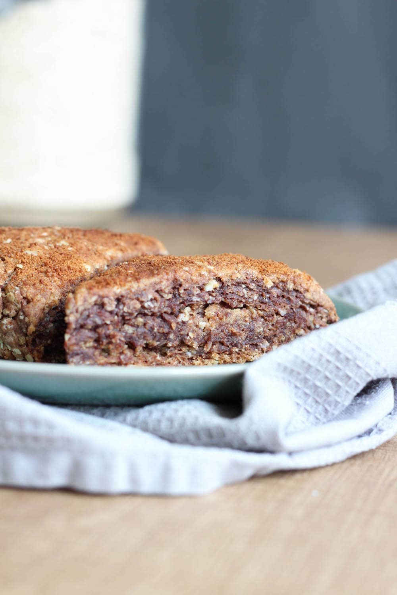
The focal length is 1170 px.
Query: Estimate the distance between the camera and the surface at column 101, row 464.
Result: It's about 36.2 cm away.
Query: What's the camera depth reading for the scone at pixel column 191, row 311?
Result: It's about 42.2 cm away.
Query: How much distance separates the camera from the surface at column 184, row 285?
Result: 41.6 cm from the camera.
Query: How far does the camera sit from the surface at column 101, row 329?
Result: Depth: 40.4 cm.
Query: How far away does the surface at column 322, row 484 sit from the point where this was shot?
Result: 37.4 cm or so.
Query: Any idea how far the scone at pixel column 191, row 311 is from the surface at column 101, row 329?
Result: They're about 3.6 cm apart.
